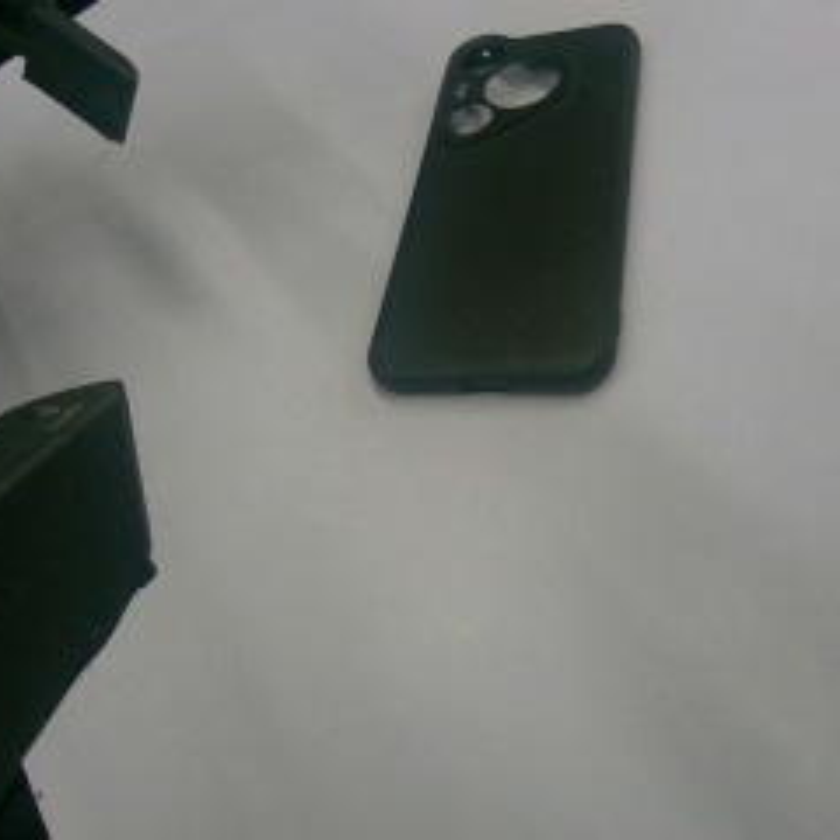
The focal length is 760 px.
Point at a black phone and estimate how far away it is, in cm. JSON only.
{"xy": [498, 316], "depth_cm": 23.4}
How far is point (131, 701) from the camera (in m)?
0.212
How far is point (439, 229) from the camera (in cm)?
25.9
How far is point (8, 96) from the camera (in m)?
0.427
